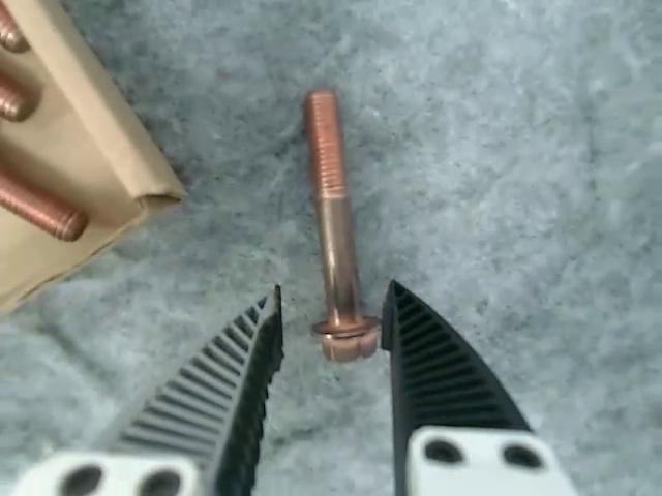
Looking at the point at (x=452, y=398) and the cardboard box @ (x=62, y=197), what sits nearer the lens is the point at (x=452, y=398).
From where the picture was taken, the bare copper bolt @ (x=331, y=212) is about 13 centimeters away.
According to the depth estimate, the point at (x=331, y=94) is 13 centimeters from the camera.
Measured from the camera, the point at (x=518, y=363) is 14 centimeters away.
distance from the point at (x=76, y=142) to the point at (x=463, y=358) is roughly 12 centimeters
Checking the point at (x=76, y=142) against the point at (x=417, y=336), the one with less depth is the point at (x=417, y=336).
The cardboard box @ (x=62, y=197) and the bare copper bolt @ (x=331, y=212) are 8 centimeters apart.
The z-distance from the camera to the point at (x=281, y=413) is 14 centimeters.
